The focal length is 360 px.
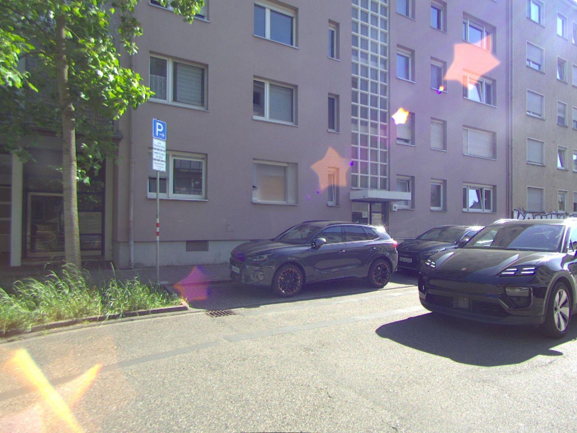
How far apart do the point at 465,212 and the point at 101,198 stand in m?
16.4

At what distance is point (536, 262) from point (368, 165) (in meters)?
11.5

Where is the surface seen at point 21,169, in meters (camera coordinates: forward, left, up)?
(10.89, 8.32, 1.40)

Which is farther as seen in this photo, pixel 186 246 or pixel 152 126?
pixel 186 246

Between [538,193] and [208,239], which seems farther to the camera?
[538,193]

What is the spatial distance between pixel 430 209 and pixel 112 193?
13.4 m

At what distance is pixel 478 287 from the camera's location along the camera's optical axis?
5338mm

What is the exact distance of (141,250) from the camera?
10239 millimetres

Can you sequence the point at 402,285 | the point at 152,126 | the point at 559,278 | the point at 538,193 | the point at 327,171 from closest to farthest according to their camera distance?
the point at 559,278 < the point at 152,126 < the point at 402,285 < the point at 327,171 < the point at 538,193

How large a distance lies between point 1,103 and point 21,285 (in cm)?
343

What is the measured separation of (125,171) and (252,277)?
5.17m

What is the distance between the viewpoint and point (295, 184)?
1295 cm

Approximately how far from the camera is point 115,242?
390 inches

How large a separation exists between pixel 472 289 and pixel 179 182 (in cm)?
1372

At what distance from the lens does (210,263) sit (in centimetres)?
1101

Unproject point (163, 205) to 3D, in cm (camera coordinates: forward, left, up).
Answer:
(1055, 374, 32)

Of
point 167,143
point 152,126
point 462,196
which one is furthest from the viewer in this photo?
point 462,196

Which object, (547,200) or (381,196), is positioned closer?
(381,196)

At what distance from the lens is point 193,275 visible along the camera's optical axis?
8933mm

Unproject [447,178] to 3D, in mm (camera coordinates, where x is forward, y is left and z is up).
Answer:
(17458, -7714, 1798)

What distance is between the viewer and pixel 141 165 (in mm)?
10214

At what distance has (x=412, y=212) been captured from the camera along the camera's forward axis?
1614cm

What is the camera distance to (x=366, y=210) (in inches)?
591
